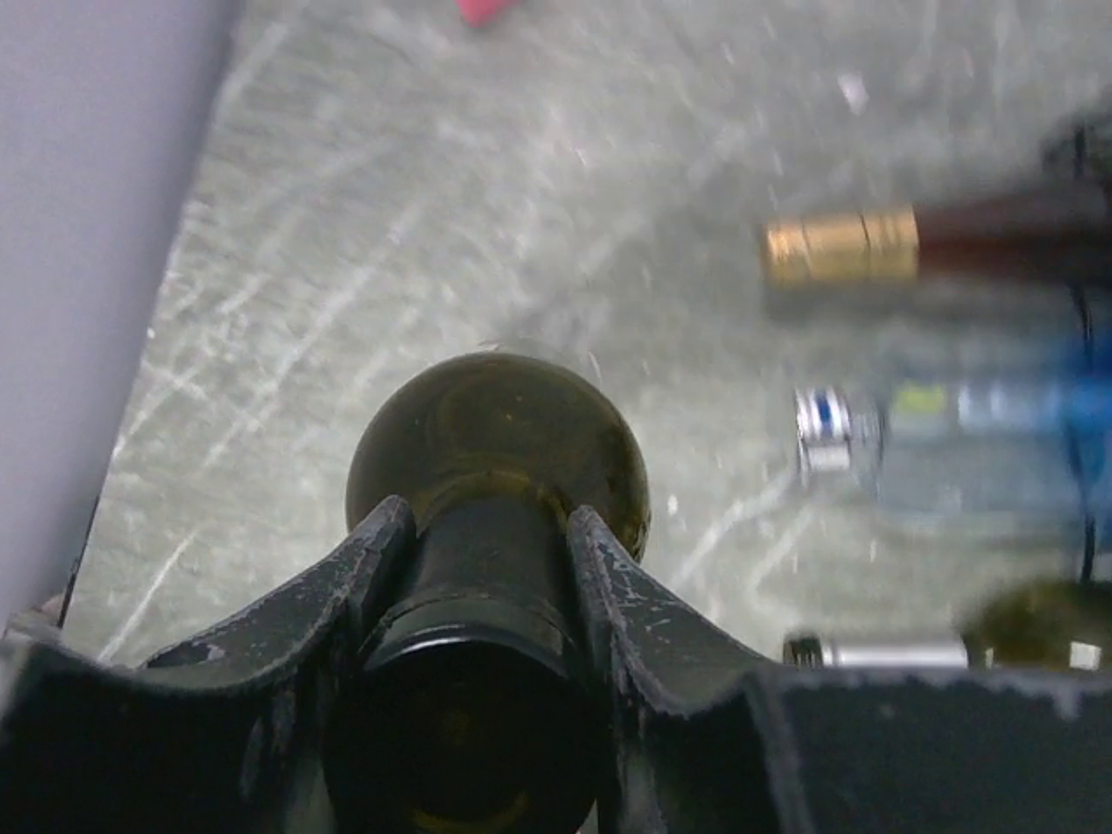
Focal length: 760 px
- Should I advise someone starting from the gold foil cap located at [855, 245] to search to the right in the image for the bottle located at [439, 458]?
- no
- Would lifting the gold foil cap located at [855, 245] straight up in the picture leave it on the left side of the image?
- no
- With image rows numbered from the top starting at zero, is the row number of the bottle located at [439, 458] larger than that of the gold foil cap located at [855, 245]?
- yes
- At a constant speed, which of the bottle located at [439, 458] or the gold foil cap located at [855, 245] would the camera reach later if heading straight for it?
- the gold foil cap
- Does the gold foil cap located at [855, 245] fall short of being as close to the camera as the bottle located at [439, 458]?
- yes
